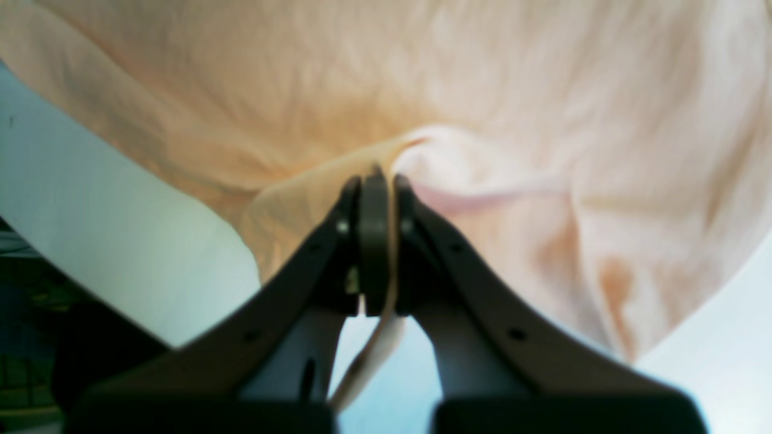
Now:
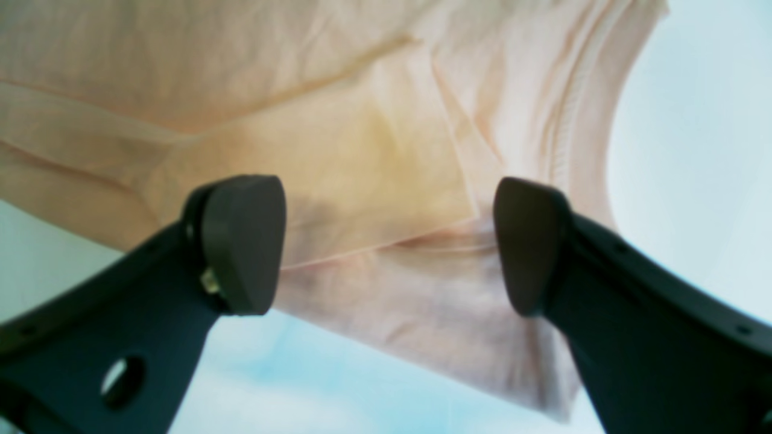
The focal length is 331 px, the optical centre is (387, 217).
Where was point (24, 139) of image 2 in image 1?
out of view
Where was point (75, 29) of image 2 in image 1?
out of view
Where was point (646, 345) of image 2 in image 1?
on the gripper
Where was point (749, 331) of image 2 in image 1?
on the gripper
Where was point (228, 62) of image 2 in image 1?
out of view
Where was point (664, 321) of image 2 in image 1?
on the gripper
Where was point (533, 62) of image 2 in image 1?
out of view
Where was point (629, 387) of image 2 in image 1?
on the gripper
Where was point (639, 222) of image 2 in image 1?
out of view
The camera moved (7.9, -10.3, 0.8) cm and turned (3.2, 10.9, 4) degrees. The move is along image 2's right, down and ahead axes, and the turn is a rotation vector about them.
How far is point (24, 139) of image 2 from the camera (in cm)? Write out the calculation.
Match in image 1: out of view, so can't triangulate
Depth by eye ≈ 21.6 cm
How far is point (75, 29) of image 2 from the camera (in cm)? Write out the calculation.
Match in image 1: out of view, so can't triangulate
Depth by eye ≈ 22.1 cm
